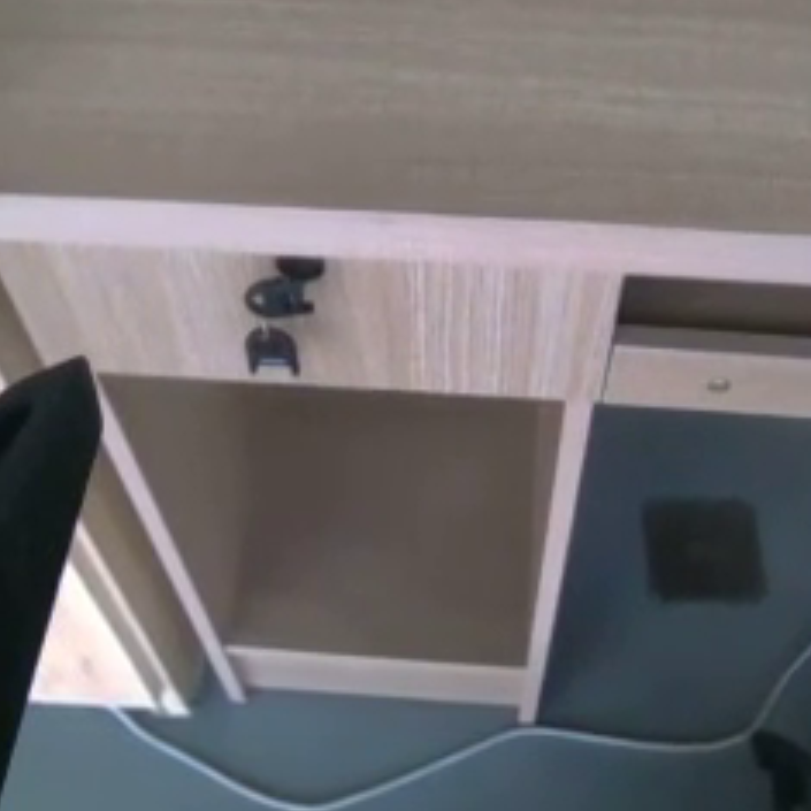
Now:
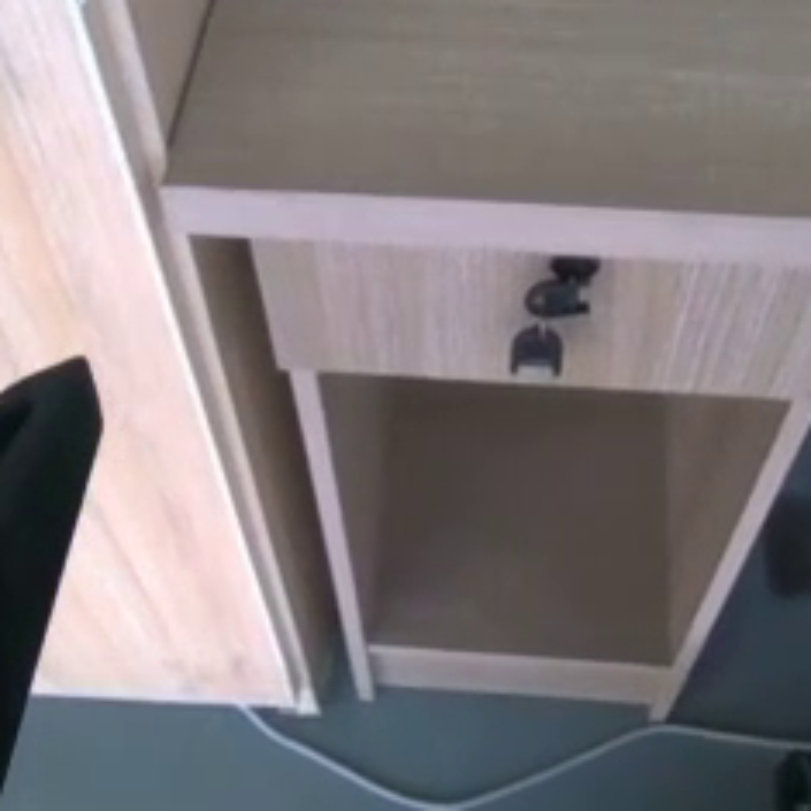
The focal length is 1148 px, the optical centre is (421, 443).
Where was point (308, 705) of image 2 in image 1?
[175, 706]
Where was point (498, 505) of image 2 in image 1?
[364, 507]
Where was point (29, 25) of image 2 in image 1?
out of view
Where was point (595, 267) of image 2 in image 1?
[321, 268]
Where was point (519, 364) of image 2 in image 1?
[256, 364]
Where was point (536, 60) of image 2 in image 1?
[262, 62]
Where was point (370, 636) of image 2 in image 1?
[228, 638]
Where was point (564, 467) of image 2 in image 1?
[432, 469]
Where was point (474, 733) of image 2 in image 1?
[342, 735]
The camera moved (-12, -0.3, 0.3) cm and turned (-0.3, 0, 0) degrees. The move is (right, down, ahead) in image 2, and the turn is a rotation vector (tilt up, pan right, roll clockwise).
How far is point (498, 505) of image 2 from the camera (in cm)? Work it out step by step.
Match in image 1: (364, 507)
Lens distortion: small
With the camera's turn undone = (364, 507) rotated by (0.3, 0, 0) degrees = (364, 501)
Disparity in x = 364 - 498 = -134 px
Pixels from centre = 364 - 421 = -57 px
Depth = (focal length × move right - pixels from centre × move ahead) / disparity = (1148 × (-12) - (-57) × 0.3) / (-134) = (-13776 - (-17.1)) / (-134) = -13758.9 / (-134) = 102.7 cm
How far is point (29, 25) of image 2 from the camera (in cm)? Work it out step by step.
Match in image 1: out of view, so can't triangulate
Depth by eye ≈ 39.7 cm
